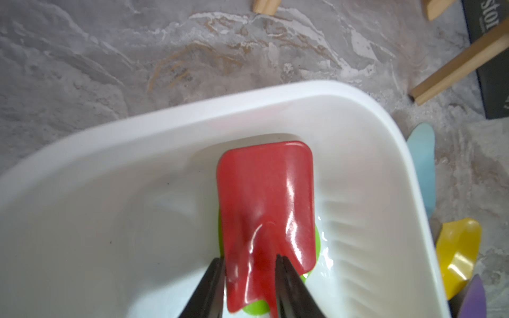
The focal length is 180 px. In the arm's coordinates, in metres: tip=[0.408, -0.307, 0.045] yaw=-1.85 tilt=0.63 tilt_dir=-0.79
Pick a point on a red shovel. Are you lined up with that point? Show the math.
Red shovel: at (264, 173)
Spot straight below the gripper: (248, 262)
Offset right in the picture ≈ 0.008 m
Offset up in the picture ≈ 0.045 m
Picture right, in the arm's axes = (cos(yaw), sin(yaw)) = (cos(-1.85), sin(-1.85)) = (-0.276, -0.961)
Picture up, in the arm's axes = (-sin(yaw), cos(yaw)) = (0.961, -0.276)
Move = offset right × picture right + offset up × picture up = 0.008 × (-0.276, -0.961) + 0.045 × (0.961, -0.276) = (0.041, -0.020) m
New position = tip + move = (0.408, -0.307) + (0.041, -0.020) = (0.449, -0.327) m
Distance to move = √(0.041² + (-0.020)²) = 0.046 m
Lined up (within 0.02 m)? 0.046 ≥ 0.02, so no
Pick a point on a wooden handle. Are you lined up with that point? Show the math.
Wooden handle: at (439, 83)
Spot straight below the gripper: (248, 262)
Offset right in the picture ≈ 0.181 m
Offset up in the picture ≈ 0.123 m
Picture right, in the arm's axes = (cos(yaw), sin(yaw)) = (cos(-1.85), sin(-1.85)) = (-0.276, -0.961)
Picture up, in the arm's axes = (-sin(yaw), cos(yaw)) = (0.961, -0.276)
Move = offset right × picture right + offset up × picture up = 0.181 × (-0.276, -0.961) + 0.123 × (0.961, -0.276) = (0.068, -0.208) m
New position = tip + move = (0.408, -0.307) + (0.068, -0.208) = (0.476, -0.515) m
Distance to move = √(0.068² + (-0.208)²) = 0.219 m
Lined up (within 0.02 m)? 0.219 ≥ 0.02, so no
